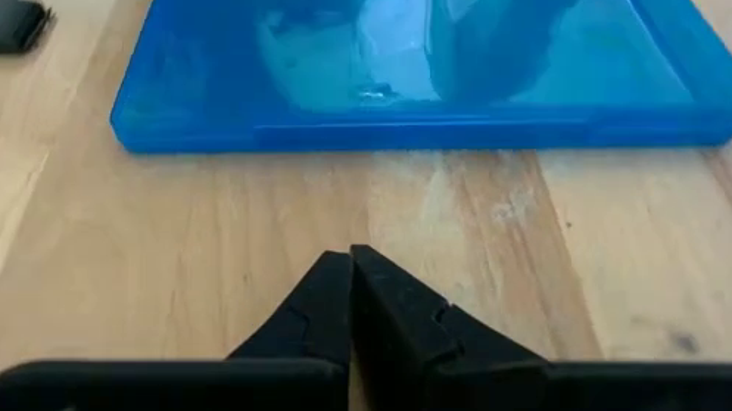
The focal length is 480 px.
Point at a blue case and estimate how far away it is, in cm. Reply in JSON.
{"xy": [354, 30], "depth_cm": 15.8}
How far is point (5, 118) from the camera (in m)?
0.155
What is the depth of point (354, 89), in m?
0.143
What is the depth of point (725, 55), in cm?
13.4
